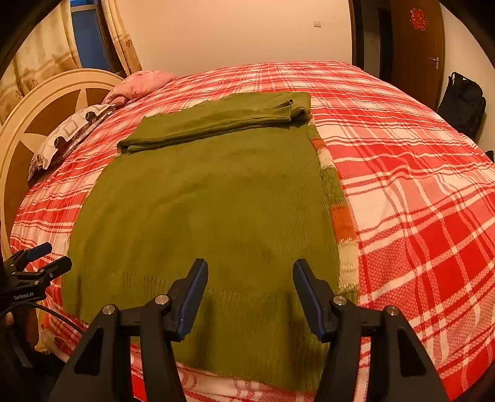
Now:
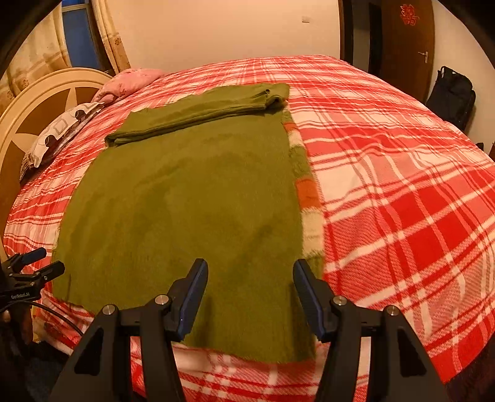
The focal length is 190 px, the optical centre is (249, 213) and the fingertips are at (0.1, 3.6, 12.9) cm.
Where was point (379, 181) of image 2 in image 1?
[409, 208]
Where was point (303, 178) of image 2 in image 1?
[338, 205]
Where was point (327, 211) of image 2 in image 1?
[361, 242]
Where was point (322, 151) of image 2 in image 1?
[352, 172]
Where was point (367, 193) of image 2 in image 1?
[399, 222]
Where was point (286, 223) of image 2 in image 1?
[320, 253]
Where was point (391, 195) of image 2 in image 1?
[420, 223]
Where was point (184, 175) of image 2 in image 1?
[205, 190]
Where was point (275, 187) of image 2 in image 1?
[306, 212]
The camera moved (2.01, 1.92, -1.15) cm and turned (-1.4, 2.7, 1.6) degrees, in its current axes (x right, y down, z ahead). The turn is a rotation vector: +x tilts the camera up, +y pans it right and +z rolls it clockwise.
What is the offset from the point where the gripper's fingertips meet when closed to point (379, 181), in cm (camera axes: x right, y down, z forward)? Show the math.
Match in image 1: (409, 208)
Lens distortion: too large to triangulate
Estimated depth ≈ 15.6 cm
Right of the camera ≈ 13.0 cm
Down from the camera ≈ -3.2 cm
Offset = (right, down, depth) - fingertips = (13.0, -3.2, 15.6) - (0.1, 3.6, 12.9) = (12.9, -6.8, 2.7) cm
Would closing now pinch that exact spot? no
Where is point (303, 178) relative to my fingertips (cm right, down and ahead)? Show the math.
Match in image 1: (338, 205)
Lens distortion: too large to triangulate
Estimated depth ≈ 17.5 cm
Right of the camera = (x - centre x) * depth / focal length = (303 - 249) * 17.5 / 190 = 5.0 cm
Down from the camera = (y - centre y) * depth / focal length = (178 - 213) * 17.5 / 190 = -3.2 cm
Offset = (right, down, depth) - fingertips = (5.0, -3.2, 17.5) - (0.1, 3.6, 12.9) = (4.9, -6.8, 4.6) cm
Would closing now pinch that exact spot? no
